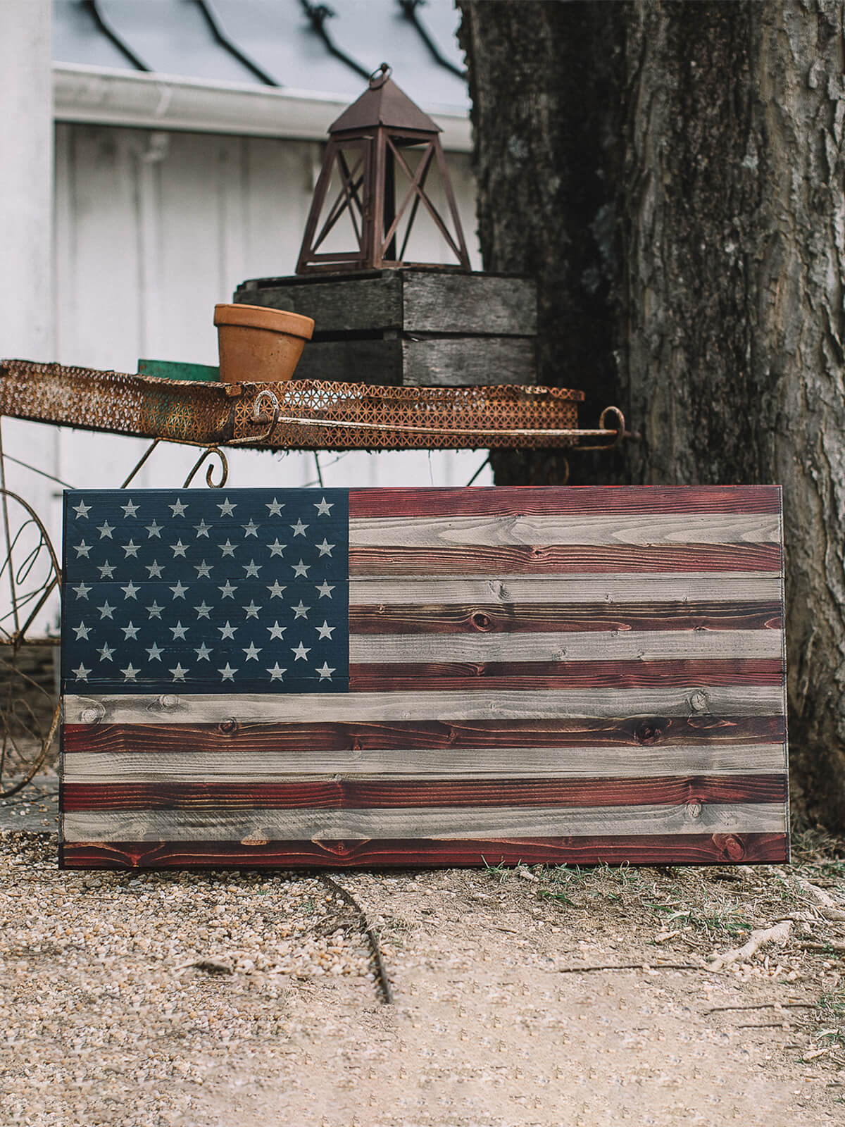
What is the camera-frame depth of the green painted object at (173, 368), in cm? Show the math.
Edge pixels: (137, 367), (220, 374)
Actual span parallel to the image plane ≈ 24.1 cm
Span in the image = √((220 − 137)² + (374 − 367)²) = 83 px
Focal length ≈ 1040 px
Depth = focal length × actual span ÷ span in the image = 1040 × 24.1 ÷ 83 = 302.0 cm
